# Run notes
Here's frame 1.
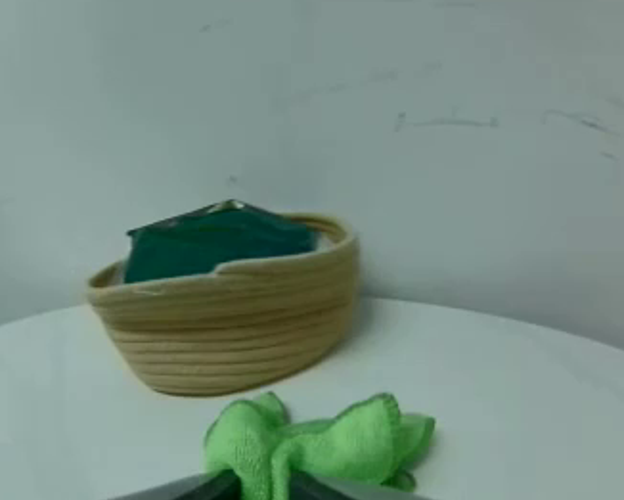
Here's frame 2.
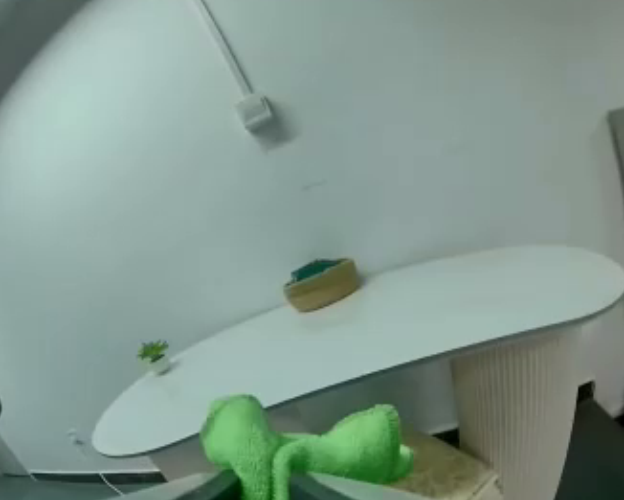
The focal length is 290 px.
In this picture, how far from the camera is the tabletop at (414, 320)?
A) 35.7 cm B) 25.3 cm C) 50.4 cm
C)
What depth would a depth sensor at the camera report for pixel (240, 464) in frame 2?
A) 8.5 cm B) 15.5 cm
A)
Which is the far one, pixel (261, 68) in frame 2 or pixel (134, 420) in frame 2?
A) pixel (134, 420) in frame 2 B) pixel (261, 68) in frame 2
B)
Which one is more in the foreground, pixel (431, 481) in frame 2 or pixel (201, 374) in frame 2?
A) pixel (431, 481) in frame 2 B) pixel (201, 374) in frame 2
A)
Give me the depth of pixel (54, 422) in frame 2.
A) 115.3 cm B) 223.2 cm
A)
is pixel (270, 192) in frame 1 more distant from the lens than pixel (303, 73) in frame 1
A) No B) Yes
B)
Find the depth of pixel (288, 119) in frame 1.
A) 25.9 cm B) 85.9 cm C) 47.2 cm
A)
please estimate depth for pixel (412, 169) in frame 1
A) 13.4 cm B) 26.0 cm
B)
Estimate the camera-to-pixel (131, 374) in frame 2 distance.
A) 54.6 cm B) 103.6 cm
B)
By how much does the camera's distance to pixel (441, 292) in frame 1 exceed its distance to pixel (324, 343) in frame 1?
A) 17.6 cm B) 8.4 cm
B)
